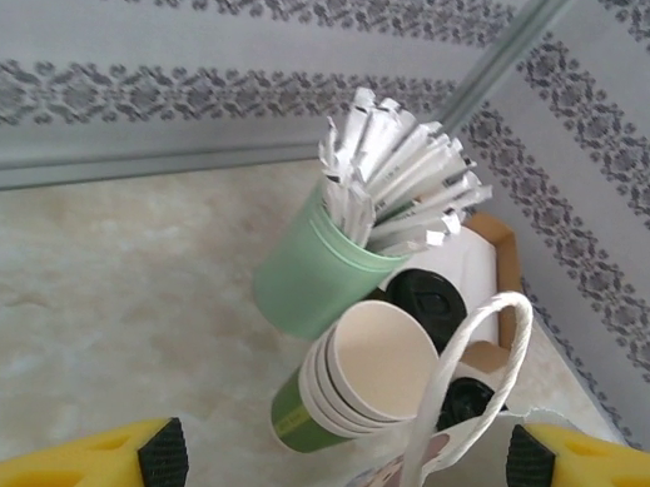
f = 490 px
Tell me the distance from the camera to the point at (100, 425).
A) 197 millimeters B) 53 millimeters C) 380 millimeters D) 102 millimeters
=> C
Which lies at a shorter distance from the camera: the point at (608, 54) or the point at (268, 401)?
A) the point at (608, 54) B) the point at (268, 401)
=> B
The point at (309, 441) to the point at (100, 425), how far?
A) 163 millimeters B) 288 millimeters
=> A
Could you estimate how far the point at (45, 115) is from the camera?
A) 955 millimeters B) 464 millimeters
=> B
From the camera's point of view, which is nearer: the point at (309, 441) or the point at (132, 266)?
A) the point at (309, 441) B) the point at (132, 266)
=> A
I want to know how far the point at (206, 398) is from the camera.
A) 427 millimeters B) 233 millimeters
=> A
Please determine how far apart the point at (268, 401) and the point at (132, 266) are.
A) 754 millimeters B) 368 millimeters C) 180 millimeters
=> C
